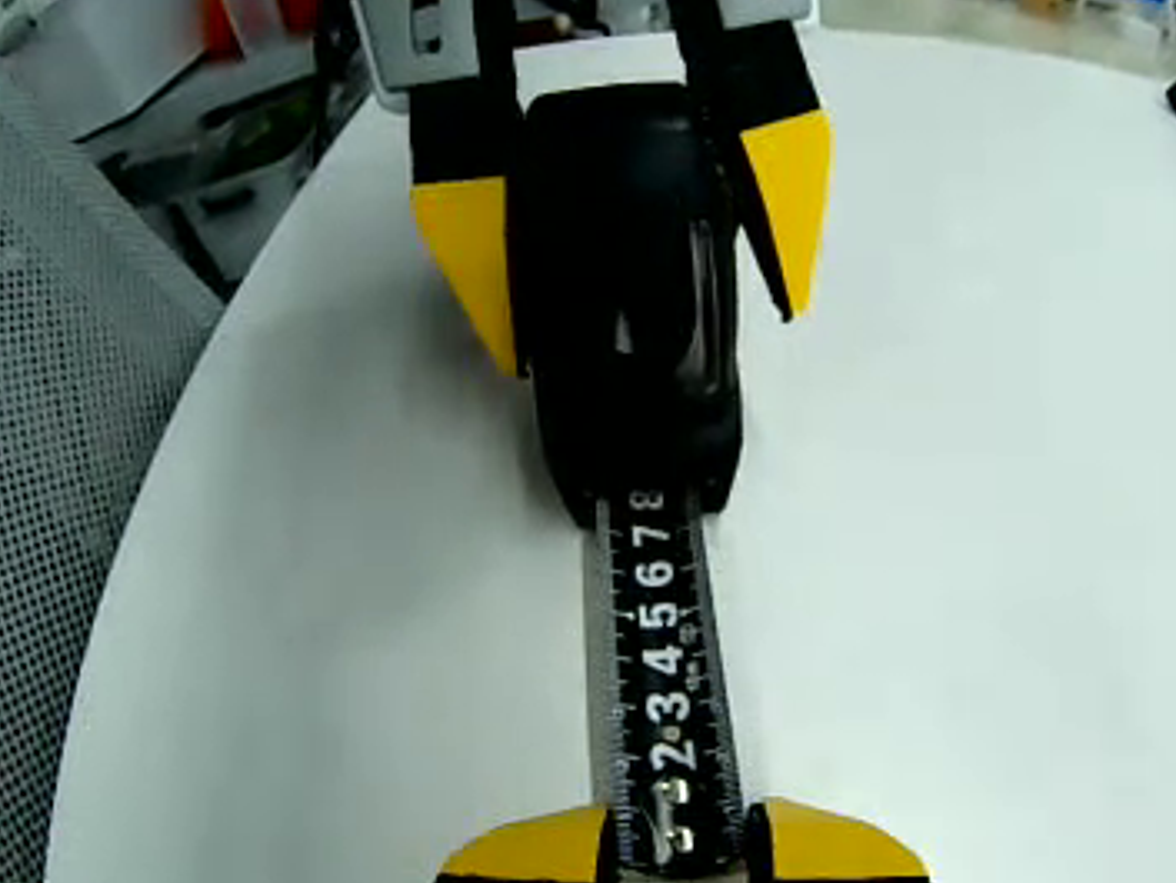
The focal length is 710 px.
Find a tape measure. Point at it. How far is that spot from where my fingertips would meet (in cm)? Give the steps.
Where the fingertips would meet: at (706, 777), depth ≈ 12.5 cm
Tape measure: at (664, 768), depth ≈ 12.0 cm
Forward = object depth − fingertip depth = 12.0 − 12.5 = -0.5 cm
Right of the fingertips ≈ -0.8 cm
Down from the fingertips ≈ -0.5 cm
Distance = √(forward² + right² + down²) = √((-0.5)² + (-0.8)² + (-0.5)²) = 1.1 cm
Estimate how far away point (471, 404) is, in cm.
20.0
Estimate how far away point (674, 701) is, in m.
0.129
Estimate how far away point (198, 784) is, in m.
0.124
